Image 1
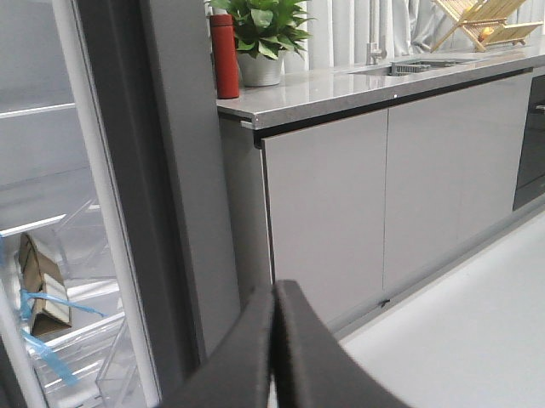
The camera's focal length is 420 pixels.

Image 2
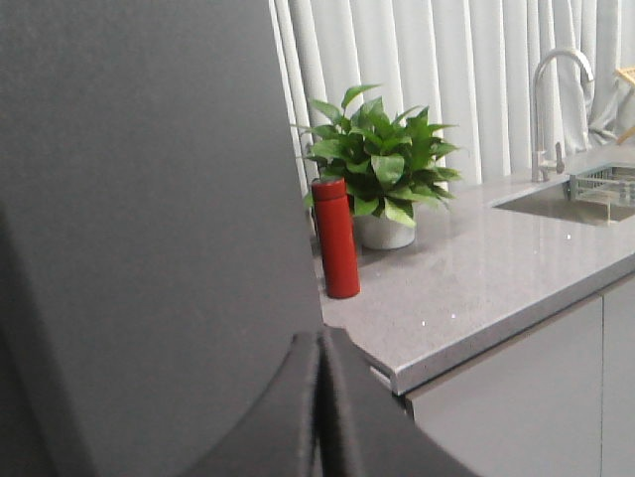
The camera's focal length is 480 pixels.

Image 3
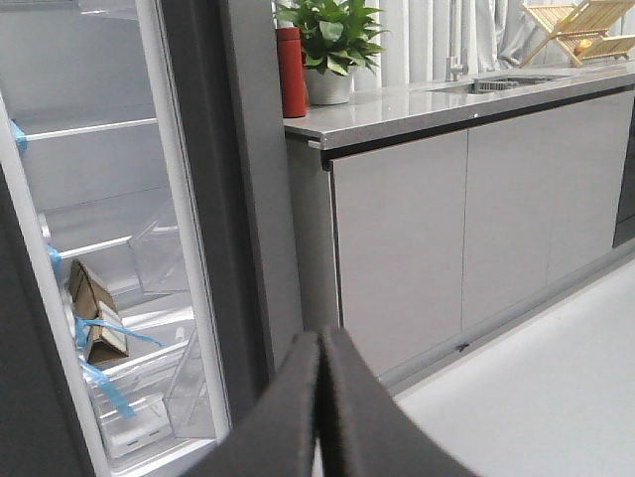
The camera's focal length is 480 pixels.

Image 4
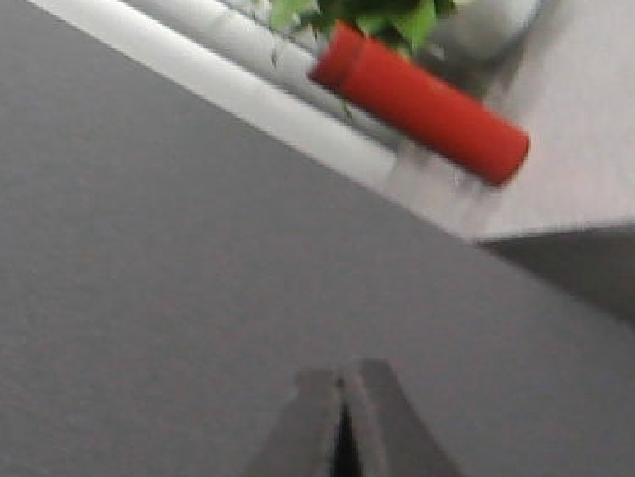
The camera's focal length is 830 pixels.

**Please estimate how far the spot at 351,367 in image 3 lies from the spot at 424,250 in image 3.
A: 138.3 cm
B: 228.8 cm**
A

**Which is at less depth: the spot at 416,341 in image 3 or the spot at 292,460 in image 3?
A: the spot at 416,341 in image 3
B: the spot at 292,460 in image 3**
B

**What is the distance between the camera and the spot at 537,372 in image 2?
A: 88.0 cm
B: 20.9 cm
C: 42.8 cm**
A

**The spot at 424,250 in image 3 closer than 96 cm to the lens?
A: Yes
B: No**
B

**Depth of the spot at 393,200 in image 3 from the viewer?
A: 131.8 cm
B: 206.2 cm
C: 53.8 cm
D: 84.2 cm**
A

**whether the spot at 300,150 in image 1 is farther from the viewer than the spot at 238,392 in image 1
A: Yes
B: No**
A

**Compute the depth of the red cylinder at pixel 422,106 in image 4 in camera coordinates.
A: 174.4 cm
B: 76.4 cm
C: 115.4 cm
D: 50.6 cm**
B

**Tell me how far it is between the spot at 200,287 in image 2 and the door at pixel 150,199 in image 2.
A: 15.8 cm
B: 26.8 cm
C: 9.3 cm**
C

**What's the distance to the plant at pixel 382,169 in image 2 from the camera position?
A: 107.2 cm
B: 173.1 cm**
A

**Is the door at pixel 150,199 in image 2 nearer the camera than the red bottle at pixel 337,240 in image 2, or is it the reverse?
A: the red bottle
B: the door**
B

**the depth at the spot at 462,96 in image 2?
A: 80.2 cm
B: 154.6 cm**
B

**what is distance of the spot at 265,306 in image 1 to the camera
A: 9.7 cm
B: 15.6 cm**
A

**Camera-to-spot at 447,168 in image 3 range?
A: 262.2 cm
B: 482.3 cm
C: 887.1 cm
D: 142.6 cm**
D

